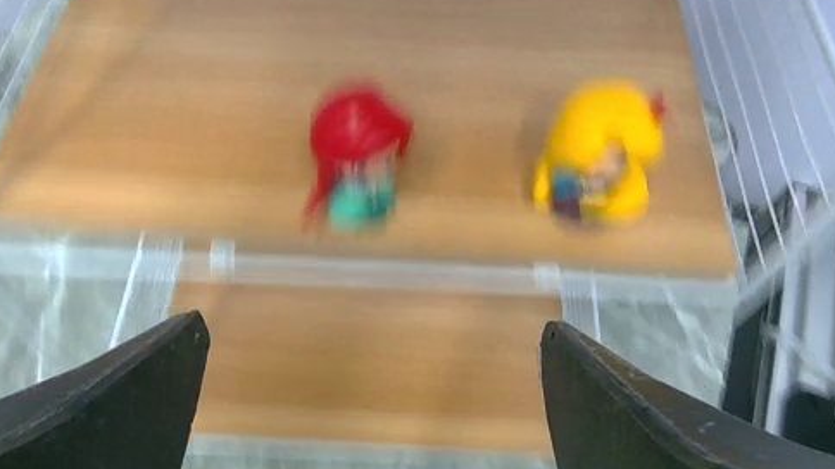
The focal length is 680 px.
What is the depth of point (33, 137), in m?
0.270
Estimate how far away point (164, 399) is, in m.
0.127
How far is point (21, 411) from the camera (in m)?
0.091
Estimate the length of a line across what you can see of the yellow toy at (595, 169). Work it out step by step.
Real size ≈ 5.2 cm
Endpoints: (582, 220), (620, 80)
Size in the image = sqrt((620 - 582)^2 + (220 - 80)^2) = 145 px
